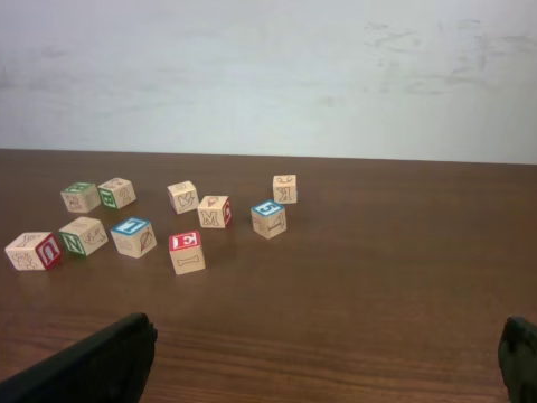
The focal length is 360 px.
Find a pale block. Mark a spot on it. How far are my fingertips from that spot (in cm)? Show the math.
Where the fingertips would meet: at (323, 333), depth ≈ 9.5 cm
Pale block: at (132, 234), depth ≈ 38.6 cm
Ahead = object depth - fingertip depth = 38.6 - 9.5 = 29.1 cm
Right of the fingertips ≈ -20.5 cm
Down from the fingertips ≈ 0.2 cm
Distance = √(ahead² + right² + down²) = √(29.1² + (-20.5)² + 0.2²) = 35.6 cm
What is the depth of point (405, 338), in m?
0.299
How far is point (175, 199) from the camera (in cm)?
46.8
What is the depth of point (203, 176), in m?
0.576
